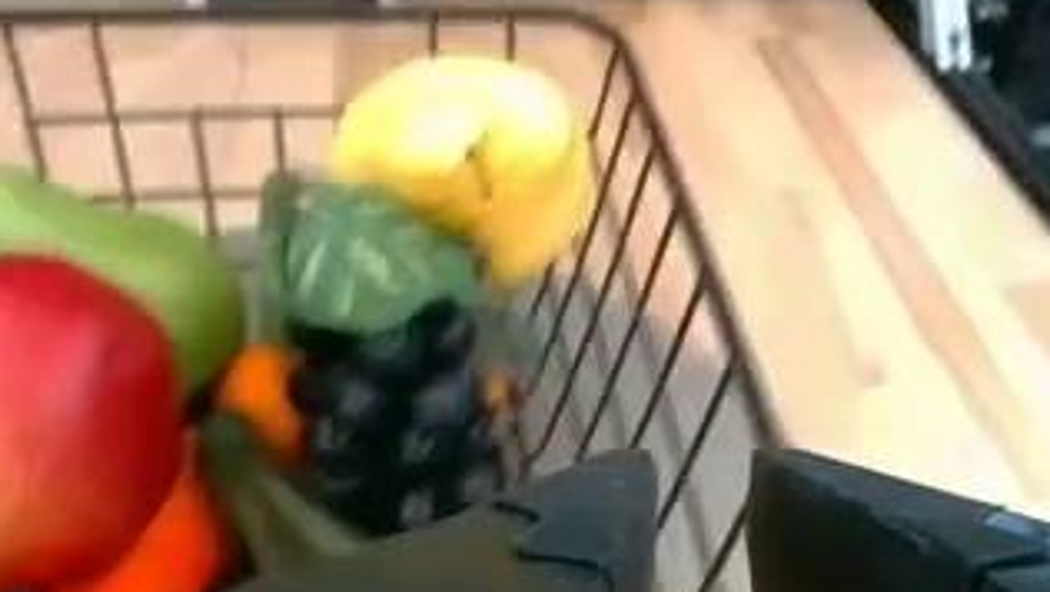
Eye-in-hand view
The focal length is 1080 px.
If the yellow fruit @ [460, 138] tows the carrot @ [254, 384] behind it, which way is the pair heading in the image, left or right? Right.
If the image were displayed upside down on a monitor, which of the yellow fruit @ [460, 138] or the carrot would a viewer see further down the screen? The yellow fruit.
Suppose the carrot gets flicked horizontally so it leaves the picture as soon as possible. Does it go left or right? Left.
